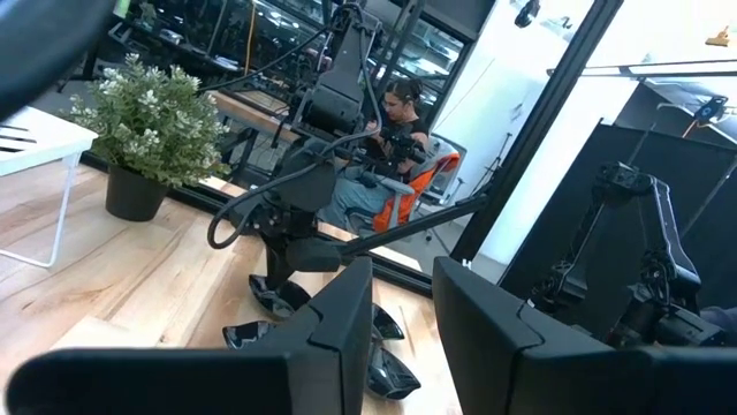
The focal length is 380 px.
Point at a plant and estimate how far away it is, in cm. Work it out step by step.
Pixel: (157, 126)
Endpoints: (134, 171), (175, 67)
Span in pixels = √((175 − 134)² + (171 − 67)²) = 112 px
Actual span ≈ 14.8 cm
Distance from the camera = focal length × actual span ÷ span in pixels = 380 × 14.8 ÷ 112 = 50.2 cm
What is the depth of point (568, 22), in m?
3.280
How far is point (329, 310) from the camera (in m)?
0.072
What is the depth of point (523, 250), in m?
2.620
